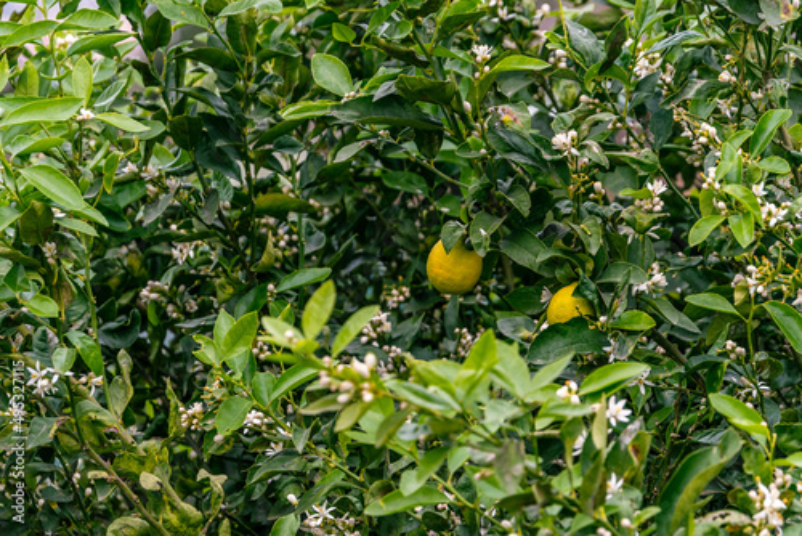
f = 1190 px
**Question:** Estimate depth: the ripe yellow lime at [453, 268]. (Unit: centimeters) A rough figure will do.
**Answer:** 130 centimeters

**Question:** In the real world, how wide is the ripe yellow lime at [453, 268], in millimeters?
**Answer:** 58 millimeters

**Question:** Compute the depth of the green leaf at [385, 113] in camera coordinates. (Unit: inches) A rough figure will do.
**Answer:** 49 inches

